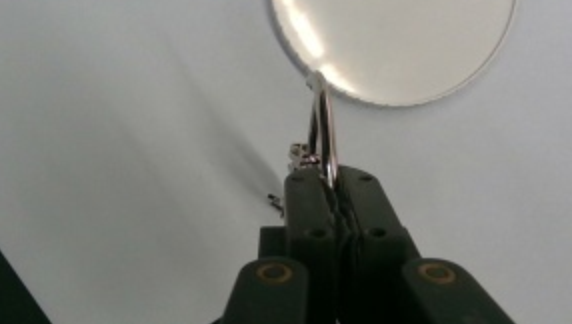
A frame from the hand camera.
Q1. How far away does point (225, 231) sit from the point where this was shot?
A1. The camera sees point (225, 231) at a depth of 0.302 m.

Q2. Which has the lower depth value, point (413, 269) or point (523, 117)?
A2. Depth-wise, of point (413, 269) and point (523, 117), the nearer is point (413, 269).

Q3. Does the gap between the lens and point (321, 59) exceed 0.5 m? Write 1 for yes and 0 for no.
A3. 0

